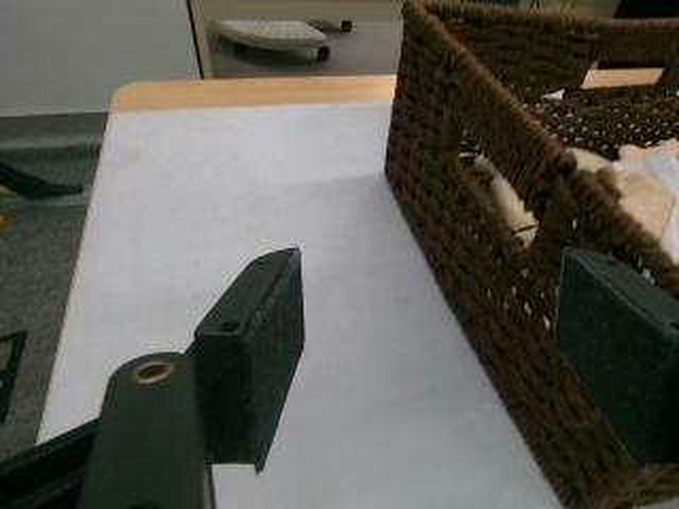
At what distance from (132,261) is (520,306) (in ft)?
0.715

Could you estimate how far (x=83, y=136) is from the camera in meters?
1.443

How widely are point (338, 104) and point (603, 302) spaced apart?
37.7 centimetres

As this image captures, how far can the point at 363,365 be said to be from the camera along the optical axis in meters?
0.236

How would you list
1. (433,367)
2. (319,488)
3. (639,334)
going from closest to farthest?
(639,334) < (319,488) < (433,367)

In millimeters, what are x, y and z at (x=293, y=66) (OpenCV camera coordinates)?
(-179, -757, 1879)

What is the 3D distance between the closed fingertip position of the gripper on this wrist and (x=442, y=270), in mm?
161

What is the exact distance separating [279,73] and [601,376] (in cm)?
191.7

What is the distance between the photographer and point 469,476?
0.198 metres

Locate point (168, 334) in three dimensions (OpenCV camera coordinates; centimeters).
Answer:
(-8.7, 4.1, 24.7)

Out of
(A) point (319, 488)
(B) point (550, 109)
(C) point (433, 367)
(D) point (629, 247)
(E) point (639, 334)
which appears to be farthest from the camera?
(B) point (550, 109)

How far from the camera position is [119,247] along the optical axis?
28.9cm

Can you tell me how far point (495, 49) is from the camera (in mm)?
299

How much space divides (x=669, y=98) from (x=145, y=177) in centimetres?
41.4

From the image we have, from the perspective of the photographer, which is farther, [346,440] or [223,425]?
[346,440]

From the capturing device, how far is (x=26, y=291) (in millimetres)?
1041

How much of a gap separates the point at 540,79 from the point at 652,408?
1.012 ft

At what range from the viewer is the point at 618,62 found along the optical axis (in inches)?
12.90

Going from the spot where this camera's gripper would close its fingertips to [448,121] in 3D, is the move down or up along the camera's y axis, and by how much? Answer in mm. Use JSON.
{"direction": "up", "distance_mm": 77}

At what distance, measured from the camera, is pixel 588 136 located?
360 millimetres

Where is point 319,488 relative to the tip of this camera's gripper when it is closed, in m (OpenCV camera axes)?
(-0.028, 0.091, 0.083)

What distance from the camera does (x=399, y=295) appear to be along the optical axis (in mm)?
269

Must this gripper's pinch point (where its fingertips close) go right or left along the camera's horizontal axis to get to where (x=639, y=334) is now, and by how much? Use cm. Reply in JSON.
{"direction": "right", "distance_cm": 2.8}

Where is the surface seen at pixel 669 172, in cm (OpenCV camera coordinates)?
(24.8, -6.2, 32.3)

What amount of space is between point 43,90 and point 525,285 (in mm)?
1547

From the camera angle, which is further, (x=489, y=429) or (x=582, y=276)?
(x=489, y=429)

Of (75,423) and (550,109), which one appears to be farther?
(550,109)
